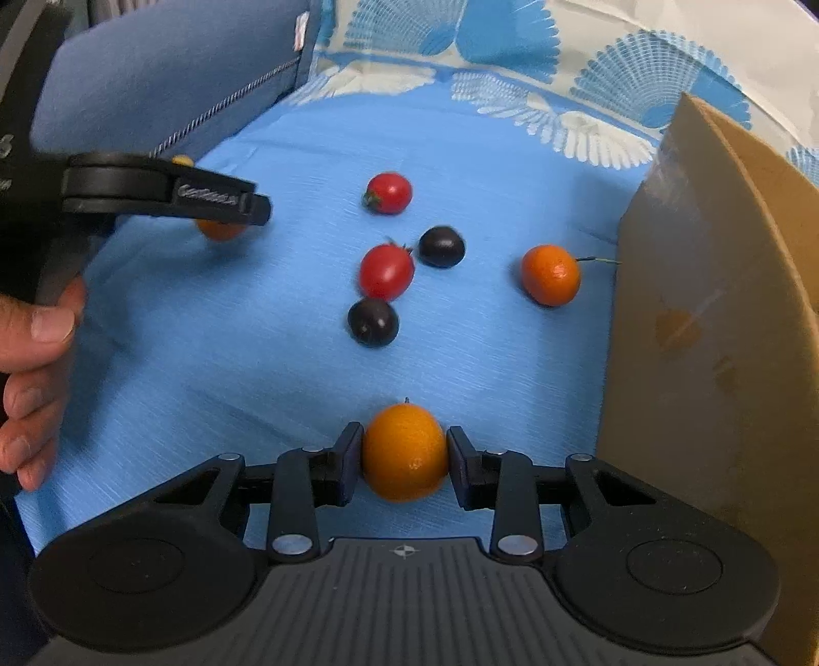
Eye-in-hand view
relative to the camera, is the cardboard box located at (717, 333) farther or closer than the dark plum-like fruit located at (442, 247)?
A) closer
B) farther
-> A) closer
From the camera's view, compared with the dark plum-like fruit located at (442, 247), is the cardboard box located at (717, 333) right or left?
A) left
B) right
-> B) right
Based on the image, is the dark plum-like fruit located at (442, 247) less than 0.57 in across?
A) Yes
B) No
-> B) No
